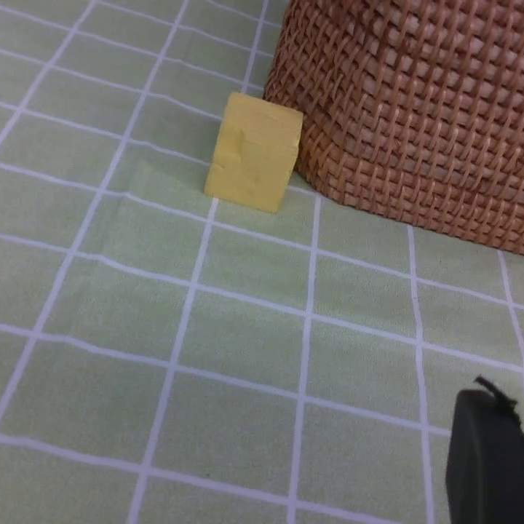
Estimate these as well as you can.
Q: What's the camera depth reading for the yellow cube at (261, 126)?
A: ~27.3 centimetres
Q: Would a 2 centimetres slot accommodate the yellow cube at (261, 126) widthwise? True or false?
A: false
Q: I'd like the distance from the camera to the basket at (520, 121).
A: ~27.0 centimetres
